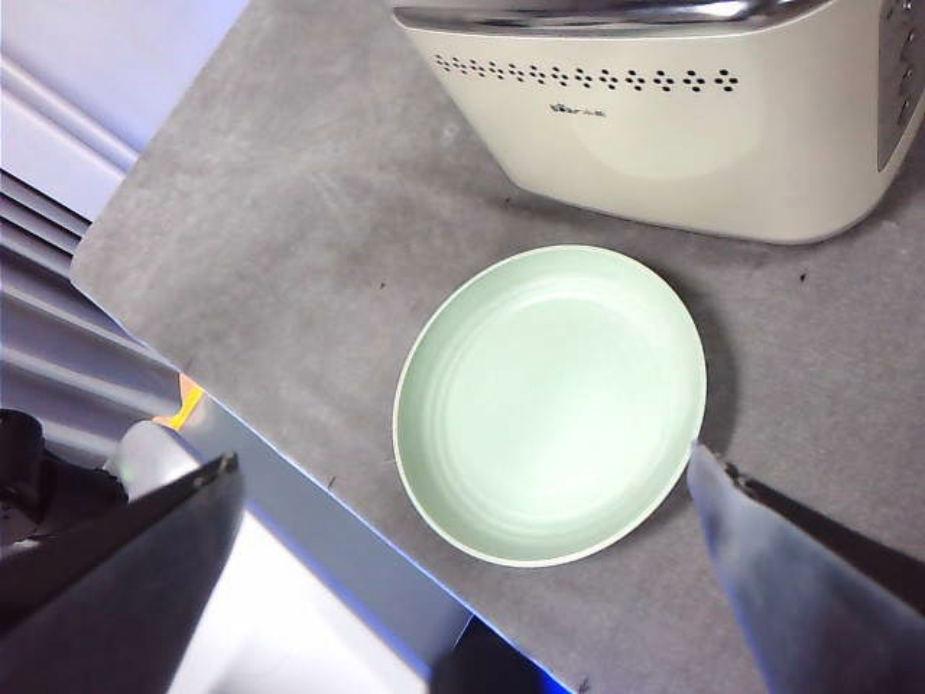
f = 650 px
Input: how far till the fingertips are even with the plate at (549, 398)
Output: 0.24 m ahead.
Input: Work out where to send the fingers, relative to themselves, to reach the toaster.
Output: Head 0.09 m right, 0.06 m up and 0.19 m forward.
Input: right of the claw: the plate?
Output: yep
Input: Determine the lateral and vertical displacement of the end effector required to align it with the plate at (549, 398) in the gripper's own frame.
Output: In the gripper's own frame, pointing the fingers straight at the plate at (549, 398) calls for a shift of 0.05 m right and 0.10 m down.
